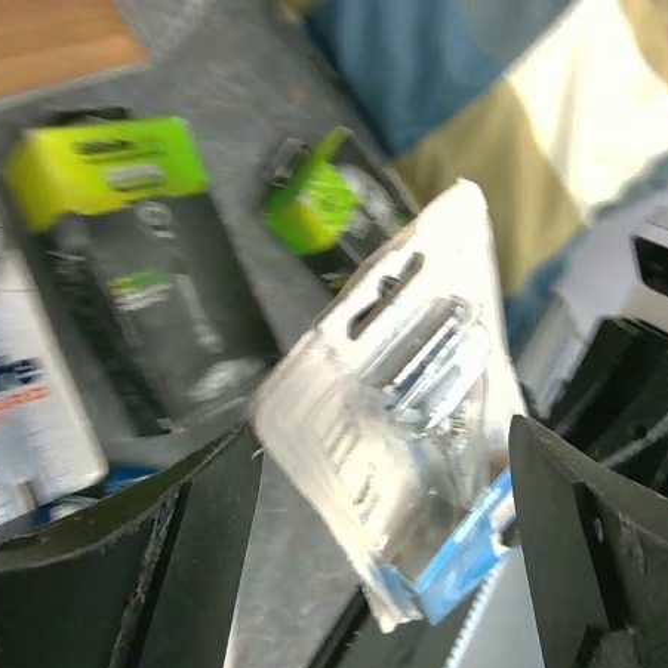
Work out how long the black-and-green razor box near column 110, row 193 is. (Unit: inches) approximately 7.2 in
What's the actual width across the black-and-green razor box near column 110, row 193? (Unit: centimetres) approximately 10.9 cm
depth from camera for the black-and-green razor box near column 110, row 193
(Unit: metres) approximately 0.334 m
